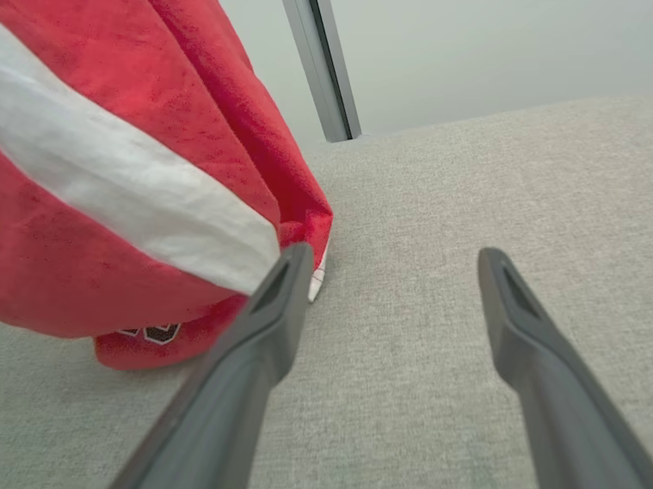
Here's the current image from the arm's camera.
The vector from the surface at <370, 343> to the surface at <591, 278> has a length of 11cm.
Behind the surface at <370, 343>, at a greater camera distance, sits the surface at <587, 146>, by 8cm.
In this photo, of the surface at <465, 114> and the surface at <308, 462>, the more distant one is the surface at <465, 114>.
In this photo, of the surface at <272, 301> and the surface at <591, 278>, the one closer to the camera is the surface at <272, 301>.
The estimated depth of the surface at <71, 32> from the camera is 14cm.
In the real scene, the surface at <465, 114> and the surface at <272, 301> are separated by 65cm, point to point.
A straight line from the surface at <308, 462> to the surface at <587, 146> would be 28cm long.
